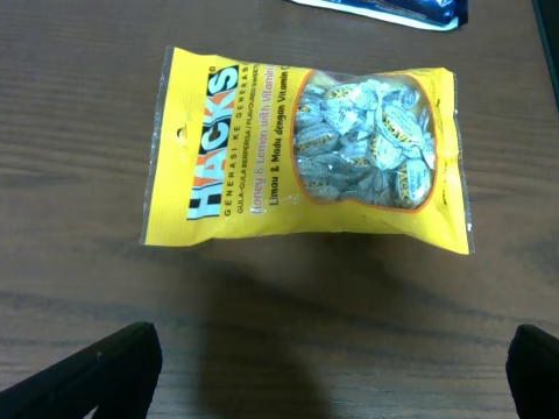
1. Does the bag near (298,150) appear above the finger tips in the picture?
yes
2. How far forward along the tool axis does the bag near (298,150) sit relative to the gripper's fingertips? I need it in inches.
around 4 in
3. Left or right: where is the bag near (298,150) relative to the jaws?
left
